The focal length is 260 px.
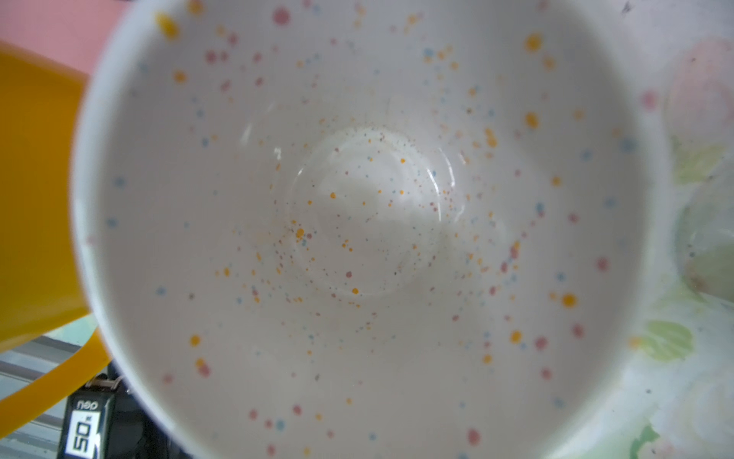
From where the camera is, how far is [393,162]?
11.3 cm

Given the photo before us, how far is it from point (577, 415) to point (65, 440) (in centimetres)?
20.5

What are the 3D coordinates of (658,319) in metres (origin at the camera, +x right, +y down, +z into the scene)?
(0.162, 0.039, 0.139)

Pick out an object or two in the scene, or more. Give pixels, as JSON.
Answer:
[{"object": "speckled cup", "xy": [369, 222]}]

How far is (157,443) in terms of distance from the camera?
0.154 metres

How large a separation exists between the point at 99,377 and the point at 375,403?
0.157 metres

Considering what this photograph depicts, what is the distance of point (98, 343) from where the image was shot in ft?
0.389

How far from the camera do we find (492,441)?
52 millimetres

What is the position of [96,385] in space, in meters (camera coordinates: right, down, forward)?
(-0.135, 0.068, 0.131)

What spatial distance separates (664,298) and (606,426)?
7.8 cm

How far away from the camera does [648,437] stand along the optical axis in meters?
0.153

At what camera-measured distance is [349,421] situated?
0.069 metres

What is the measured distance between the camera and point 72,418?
4.86 inches

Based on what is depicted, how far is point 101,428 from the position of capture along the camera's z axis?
123mm

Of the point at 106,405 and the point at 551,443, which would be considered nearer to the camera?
the point at 551,443

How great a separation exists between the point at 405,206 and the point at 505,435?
0.274 ft
